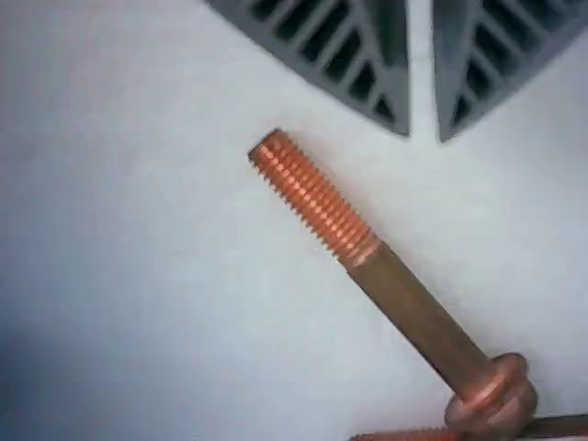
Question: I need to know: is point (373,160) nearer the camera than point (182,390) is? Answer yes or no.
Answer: no

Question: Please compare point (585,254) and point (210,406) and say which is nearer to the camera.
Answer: point (210,406)

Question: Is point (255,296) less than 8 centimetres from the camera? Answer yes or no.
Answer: no

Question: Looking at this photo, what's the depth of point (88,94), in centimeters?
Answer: 20.2 centimetres

